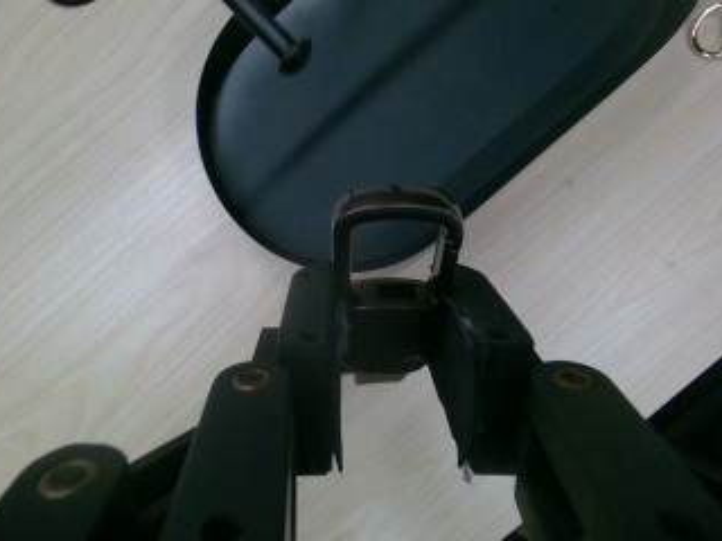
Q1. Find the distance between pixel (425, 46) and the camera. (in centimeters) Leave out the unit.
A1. 27.1

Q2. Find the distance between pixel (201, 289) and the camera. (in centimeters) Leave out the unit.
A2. 27.6

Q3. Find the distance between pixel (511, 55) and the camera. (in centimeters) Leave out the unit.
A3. 27.6

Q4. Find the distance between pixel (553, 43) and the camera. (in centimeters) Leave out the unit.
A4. 27.8

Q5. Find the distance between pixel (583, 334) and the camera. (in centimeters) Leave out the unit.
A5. 30.4

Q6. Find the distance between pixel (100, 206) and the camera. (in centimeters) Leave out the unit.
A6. 26.5

